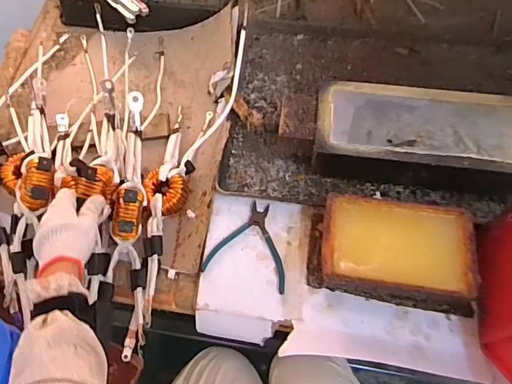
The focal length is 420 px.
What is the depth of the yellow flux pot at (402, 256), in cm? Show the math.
Edges: (308, 238), (477, 265)
Physical span parallel to the image plane ≈ 24.5 cm
Span in pixels = √((477 - 308)² + (265 - 238)²) = 171 px
Depth = focal length × physical span / span in pixels = 420 × 24.5 / 171 = 60.2 cm
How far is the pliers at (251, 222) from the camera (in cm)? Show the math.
Edges: (254, 200), (282, 295)
Physical span parallel to the image plane ≈ 15.4 cm
Span in pixels = √((282 - 254)² + (295 - 200)²) = 99 px
Depth = focal length × physical span / span in pixels = 420 × 15.4 / 99 = 65.3 cm
